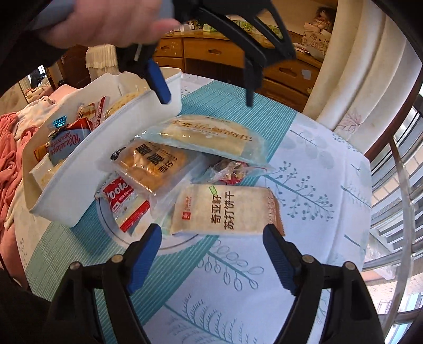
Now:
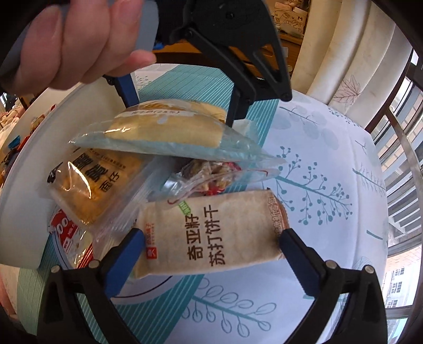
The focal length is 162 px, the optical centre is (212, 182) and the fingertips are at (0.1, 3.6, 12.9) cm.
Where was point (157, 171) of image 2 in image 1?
[198, 165]
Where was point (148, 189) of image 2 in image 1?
[192, 175]
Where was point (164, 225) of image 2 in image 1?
[198, 199]
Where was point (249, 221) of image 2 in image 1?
[252, 206]
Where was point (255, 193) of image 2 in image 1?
[259, 189]
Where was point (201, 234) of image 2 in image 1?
[221, 208]
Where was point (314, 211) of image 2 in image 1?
[301, 209]
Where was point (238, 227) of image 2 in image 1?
[244, 208]
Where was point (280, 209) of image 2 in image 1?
[275, 203]
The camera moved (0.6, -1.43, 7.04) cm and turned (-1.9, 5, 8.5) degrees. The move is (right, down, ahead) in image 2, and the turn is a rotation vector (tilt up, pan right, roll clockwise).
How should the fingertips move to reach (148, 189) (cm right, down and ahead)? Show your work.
Same point in image 1: (192, 175)
Lens distortion: too large to triangulate
Depth ≈ 11.4 cm
Right of the camera ≈ -4.7 cm
Down from the camera ≈ 0.6 cm
From the fingertips = (right, down, depth) - fingertips = (-4.7, 0.6, 11.4) - (0.1, 3.6, 12.9) = (-4.8, -3.0, -1.5) cm
Would the fingertips close on that exact spot? no
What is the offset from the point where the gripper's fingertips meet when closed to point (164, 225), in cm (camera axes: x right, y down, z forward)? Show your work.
Same point in image 1: (198, 199)
Lens distortion: too large to triangulate
Depth ≈ 11.2 cm
Right of the camera ≈ -3.5 cm
Down from the camera ≈ 3.1 cm
From the fingertips = (right, down, depth) - fingertips = (-3.5, 3.1, 11.2) - (0.1, 3.6, 12.9) = (-3.6, -0.5, -1.7) cm
Would the fingertips close on that exact spot? maybe
